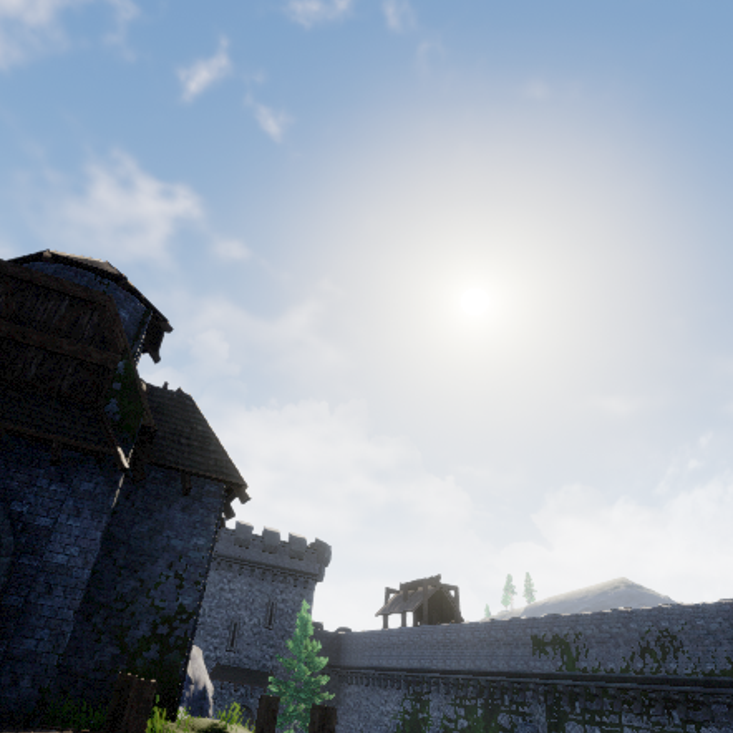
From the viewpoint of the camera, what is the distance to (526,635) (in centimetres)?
2961

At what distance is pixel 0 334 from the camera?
1141 cm

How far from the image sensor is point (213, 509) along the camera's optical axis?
14937 mm

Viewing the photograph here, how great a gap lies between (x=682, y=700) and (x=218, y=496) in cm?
2001

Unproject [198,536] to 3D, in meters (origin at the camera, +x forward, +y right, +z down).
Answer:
(14.44, -4.74, 4.71)

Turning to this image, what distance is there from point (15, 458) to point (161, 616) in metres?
5.56

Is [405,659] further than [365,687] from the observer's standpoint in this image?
No

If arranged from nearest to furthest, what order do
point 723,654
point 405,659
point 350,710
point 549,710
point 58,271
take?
point 58,271 < point 723,654 < point 549,710 < point 405,659 < point 350,710

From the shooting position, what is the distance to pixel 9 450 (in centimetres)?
1057

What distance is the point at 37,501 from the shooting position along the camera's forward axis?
10.4m

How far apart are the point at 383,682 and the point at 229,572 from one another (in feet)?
48.3

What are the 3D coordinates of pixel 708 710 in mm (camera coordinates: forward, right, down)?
(21415, 12406, 12669)

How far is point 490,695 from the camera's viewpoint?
1235 inches

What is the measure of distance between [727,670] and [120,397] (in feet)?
75.5

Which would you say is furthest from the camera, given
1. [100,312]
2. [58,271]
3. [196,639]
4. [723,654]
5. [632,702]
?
[196,639]

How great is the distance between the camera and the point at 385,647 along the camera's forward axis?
4155 cm

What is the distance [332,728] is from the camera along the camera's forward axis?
885cm

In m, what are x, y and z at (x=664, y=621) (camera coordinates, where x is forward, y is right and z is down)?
(23.42, 11.94, 10.39)

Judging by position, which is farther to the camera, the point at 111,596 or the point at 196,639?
the point at 196,639

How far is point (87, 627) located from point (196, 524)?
347 cm

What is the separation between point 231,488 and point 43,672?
6755 mm

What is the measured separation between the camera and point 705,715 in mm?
21410

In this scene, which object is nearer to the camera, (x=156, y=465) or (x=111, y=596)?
(x=111, y=596)
